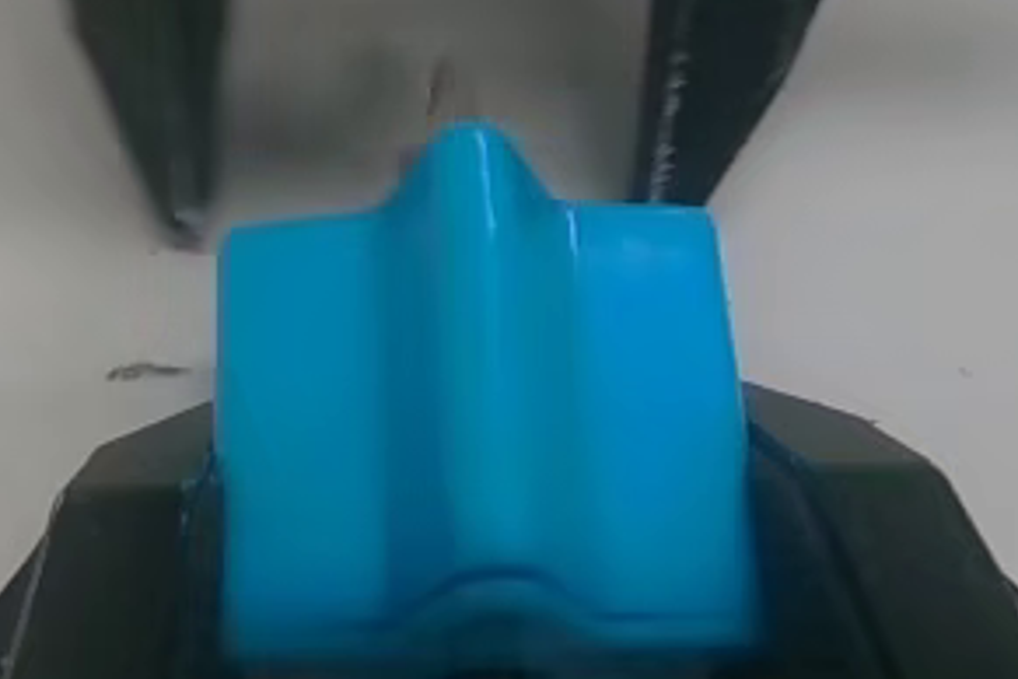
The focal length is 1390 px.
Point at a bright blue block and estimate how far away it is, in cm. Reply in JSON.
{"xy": [477, 372], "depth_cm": 7.5}
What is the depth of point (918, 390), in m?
0.106
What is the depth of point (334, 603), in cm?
7.6
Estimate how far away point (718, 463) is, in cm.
8.0
